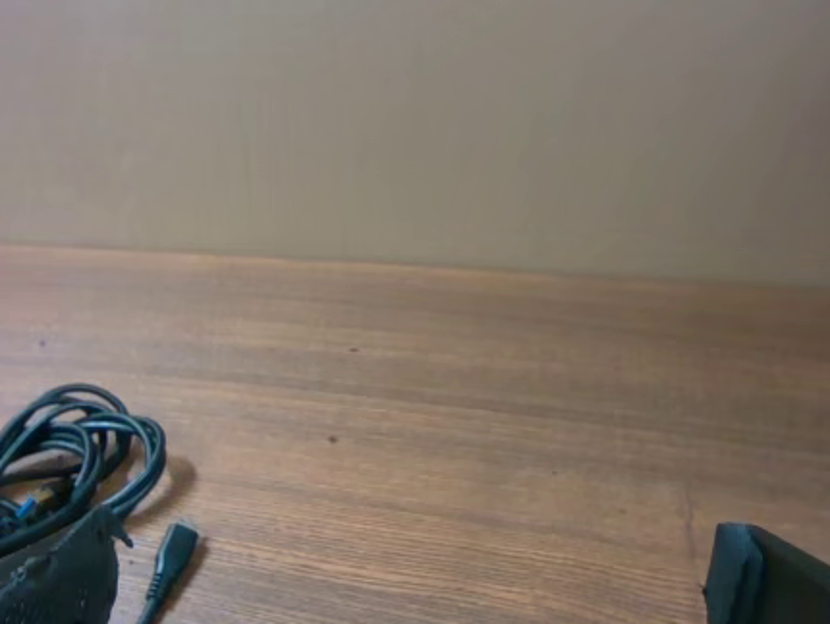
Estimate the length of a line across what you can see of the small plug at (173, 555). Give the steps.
Physical size ≈ 3.8 cm
Opposite edges: (156, 599), (187, 524)
Apparent size = √((187 − 156)² + (599 − 524)²) = 81 px
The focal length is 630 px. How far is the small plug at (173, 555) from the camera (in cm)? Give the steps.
Depth = focal length × physical size ÷ apparent size = 630 × 3.8 ÷ 81 = 29.6 cm
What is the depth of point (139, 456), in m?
0.385
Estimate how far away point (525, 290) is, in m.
0.577
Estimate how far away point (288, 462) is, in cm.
37.7
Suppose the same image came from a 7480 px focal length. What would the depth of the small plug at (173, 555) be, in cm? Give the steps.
Depth = focal length × physical size ÷ apparent size = 7480 × 3.8 ÷ 81 = 350.9 cm
